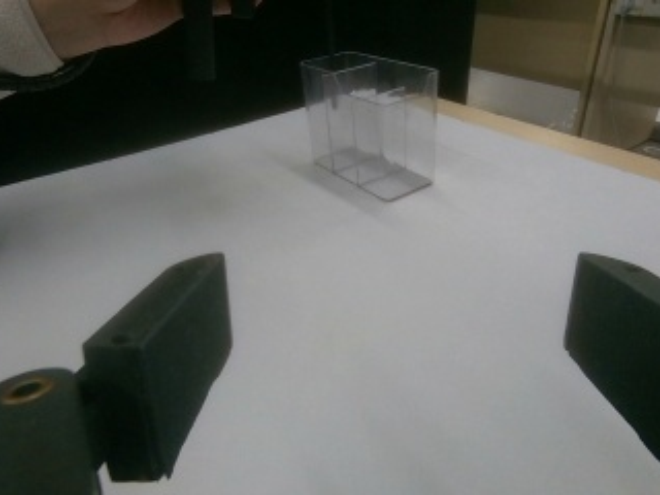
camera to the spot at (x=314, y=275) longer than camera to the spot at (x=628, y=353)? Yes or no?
Yes.
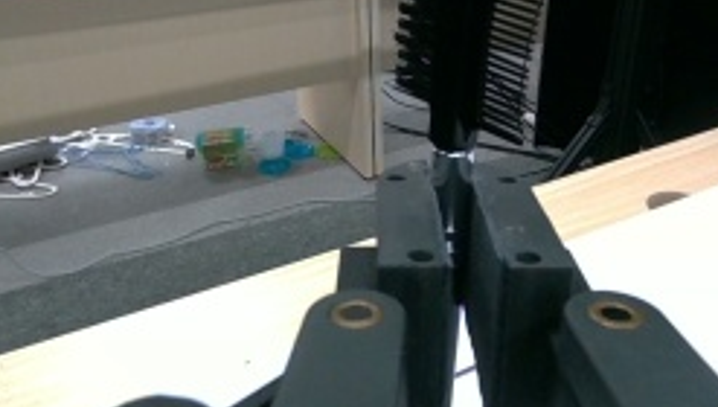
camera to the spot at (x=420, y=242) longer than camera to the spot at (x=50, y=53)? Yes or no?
No.
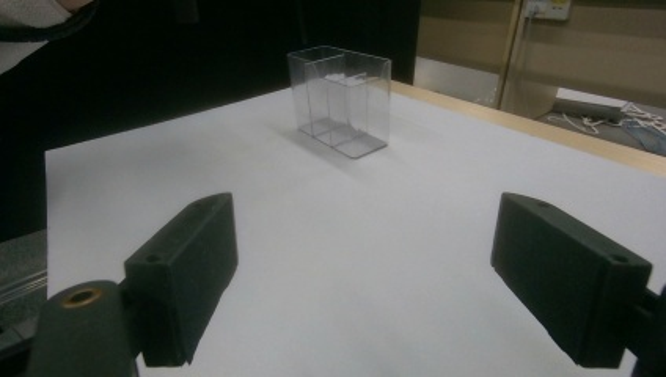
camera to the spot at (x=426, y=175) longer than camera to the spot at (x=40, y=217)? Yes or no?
No.
